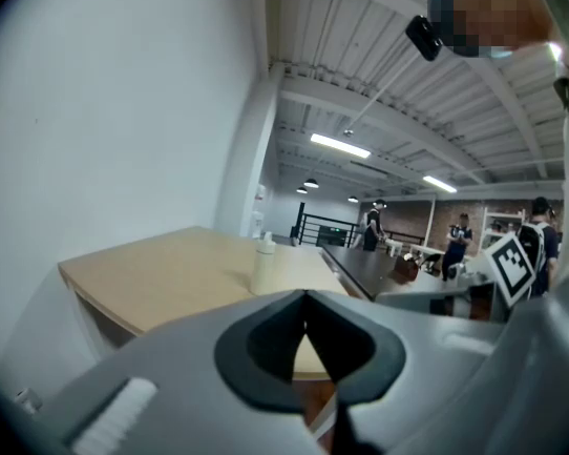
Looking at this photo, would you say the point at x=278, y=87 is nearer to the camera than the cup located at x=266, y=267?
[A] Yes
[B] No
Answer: B
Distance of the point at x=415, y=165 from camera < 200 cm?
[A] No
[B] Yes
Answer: A
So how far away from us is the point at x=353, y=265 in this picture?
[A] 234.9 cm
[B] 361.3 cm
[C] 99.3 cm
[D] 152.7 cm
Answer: C
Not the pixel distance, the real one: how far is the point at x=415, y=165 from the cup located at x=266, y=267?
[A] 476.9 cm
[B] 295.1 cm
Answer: A
